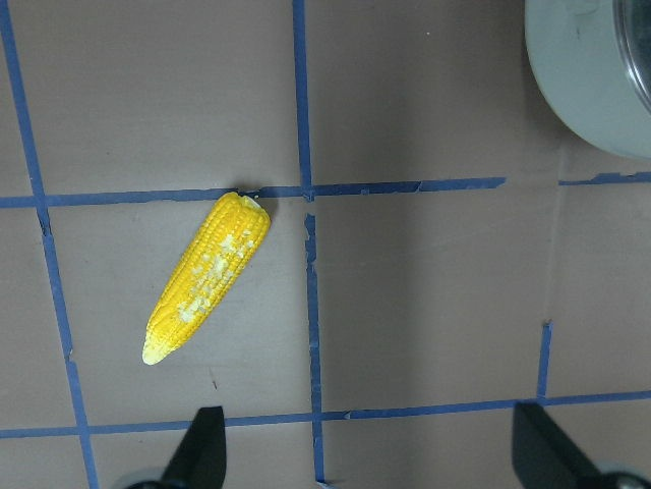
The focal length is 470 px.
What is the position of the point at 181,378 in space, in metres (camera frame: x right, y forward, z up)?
(-0.148, 0.476, -0.133)

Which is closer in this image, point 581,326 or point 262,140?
point 262,140

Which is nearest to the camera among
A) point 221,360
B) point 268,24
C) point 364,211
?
point 268,24

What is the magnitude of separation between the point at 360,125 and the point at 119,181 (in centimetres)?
22.0

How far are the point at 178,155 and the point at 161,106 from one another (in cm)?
4.3

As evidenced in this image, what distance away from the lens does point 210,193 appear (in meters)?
0.428

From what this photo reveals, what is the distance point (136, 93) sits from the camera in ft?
1.316

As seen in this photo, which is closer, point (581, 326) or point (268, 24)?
point (268, 24)

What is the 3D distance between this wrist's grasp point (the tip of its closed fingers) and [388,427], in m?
0.373

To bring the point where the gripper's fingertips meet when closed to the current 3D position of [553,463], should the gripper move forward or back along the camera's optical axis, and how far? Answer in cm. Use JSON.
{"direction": "back", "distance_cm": 4.2}

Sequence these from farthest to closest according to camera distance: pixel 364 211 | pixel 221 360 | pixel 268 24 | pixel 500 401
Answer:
1. pixel 500 401
2. pixel 221 360
3. pixel 364 211
4. pixel 268 24

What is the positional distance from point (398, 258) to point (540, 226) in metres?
0.140

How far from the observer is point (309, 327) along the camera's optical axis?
1.537 feet

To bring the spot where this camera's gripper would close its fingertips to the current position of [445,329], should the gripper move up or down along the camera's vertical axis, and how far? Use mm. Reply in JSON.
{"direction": "down", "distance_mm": 27}

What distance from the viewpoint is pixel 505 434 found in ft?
1.691

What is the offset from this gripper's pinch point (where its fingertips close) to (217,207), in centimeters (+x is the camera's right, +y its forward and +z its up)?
(-10.6, 23.7, 9.0)

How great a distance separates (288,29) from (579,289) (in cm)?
37.3

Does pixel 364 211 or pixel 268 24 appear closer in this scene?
pixel 268 24

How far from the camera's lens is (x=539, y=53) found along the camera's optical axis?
0.362 m

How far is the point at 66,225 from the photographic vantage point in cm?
42.8

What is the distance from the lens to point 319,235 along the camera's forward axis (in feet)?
1.458

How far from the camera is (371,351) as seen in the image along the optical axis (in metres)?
0.479

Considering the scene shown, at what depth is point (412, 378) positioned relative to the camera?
0.490 metres

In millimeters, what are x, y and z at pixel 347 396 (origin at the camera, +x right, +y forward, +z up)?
(20, 491, -156)

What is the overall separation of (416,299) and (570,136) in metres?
0.207

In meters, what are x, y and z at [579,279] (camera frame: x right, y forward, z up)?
(0.251, 0.471, -0.033)

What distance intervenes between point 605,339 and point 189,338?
16.80 inches
